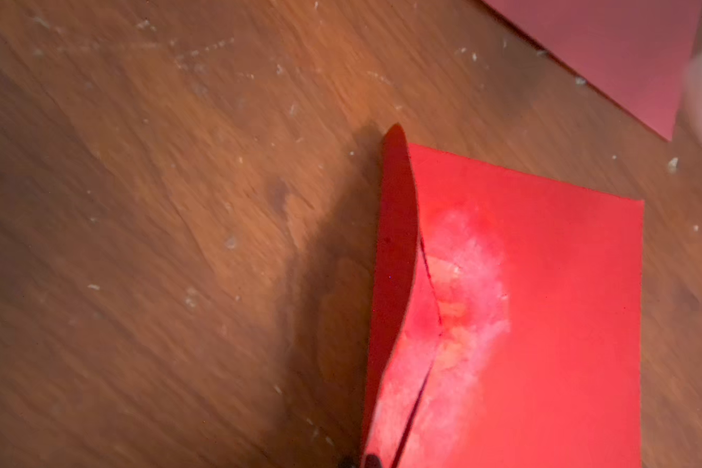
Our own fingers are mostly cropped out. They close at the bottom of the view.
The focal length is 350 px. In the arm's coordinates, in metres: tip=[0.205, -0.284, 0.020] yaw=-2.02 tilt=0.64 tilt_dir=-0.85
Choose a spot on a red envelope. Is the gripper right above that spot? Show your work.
Red envelope: pixel (500, 430)
Where the gripper would land: (351, 451)
Error right in the picture ≈ 0.051 m
Error up in the picture ≈ 0.001 m
Picture right, in the arm's axes = (cos(yaw), sin(yaw)) = (cos(-2.02), sin(-2.02)) = (-0.434, -0.901)
Picture up, in the arm's axes = (-sin(yaw), cos(yaw)) = (0.901, -0.434)
Move = error right × picture right + error up × picture up = 0.051 × (-0.434, -0.901) + 0.001 × (0.901, -0.434) = (-0.021, -0.046) m
New position = tip + move = (0.205, -0.284) + (-0.021, -0.046) = (0.184, -0.330) m
Distance to move = √((-0.021)² + (-0.046)²) = 0.051 m
Lined up (within 0.02 m)? 0.051 ≥ 0.02, so no
